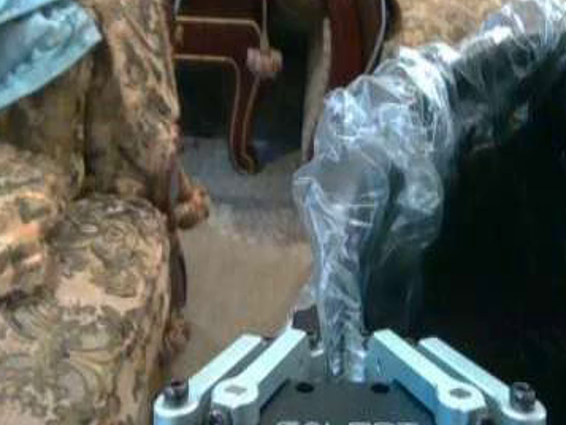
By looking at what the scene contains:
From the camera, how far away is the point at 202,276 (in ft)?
4.690

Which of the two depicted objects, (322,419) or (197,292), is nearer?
(322,419)

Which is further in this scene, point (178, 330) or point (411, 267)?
point (178, 330)

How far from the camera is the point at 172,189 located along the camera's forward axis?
0.977m

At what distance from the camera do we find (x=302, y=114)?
159.8cm

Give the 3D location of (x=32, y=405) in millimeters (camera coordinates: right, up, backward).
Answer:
(-287, -164, -618)

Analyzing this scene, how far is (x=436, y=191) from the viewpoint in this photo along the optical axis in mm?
190

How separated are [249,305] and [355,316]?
1.215 meters

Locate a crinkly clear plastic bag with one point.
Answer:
(368, 162)

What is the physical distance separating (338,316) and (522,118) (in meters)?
0.128

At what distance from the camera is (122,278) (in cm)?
76.5

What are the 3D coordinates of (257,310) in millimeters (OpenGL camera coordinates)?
(-65, -185, -1355)

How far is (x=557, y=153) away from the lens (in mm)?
244

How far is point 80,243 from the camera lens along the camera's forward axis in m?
0.787

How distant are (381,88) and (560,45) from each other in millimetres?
88

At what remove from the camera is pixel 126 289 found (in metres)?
0.754

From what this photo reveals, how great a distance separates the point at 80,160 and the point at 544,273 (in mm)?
771

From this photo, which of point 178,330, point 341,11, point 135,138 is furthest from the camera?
point 341,11
